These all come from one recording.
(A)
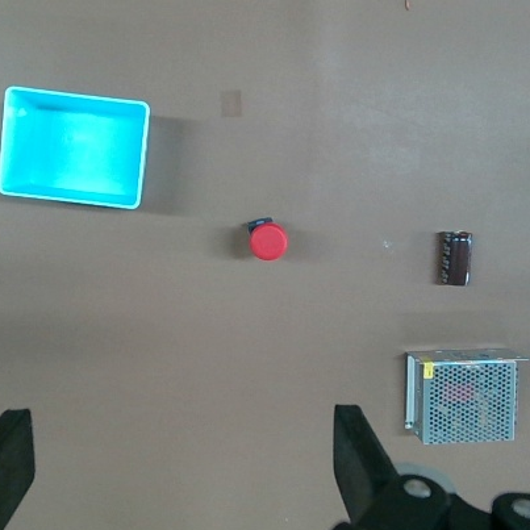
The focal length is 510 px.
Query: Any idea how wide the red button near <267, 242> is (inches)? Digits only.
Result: 1.6
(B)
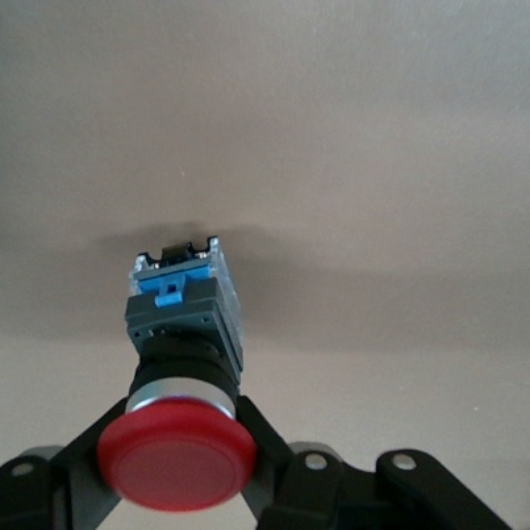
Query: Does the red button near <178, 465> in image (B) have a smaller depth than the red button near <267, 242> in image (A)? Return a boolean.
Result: True
